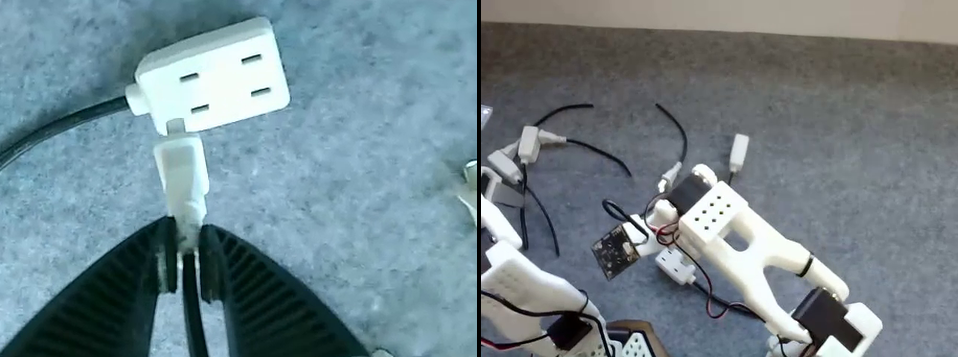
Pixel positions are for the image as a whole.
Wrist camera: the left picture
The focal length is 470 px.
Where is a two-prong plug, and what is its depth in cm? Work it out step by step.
Pixel: (181, 175)
Edges: (165, 189), (208, 179)
Apparent span = sqrt((208 - 165)^2 + (189 - 179)^2) = 44 px
Physical span: about 1.3 cm
Depth = focal length * physical span / apparent span = 470 * 1.3 / 44 = 13.9 cm
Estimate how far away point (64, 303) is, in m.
0.092
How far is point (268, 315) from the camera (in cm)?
9.1
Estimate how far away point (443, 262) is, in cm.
22.7
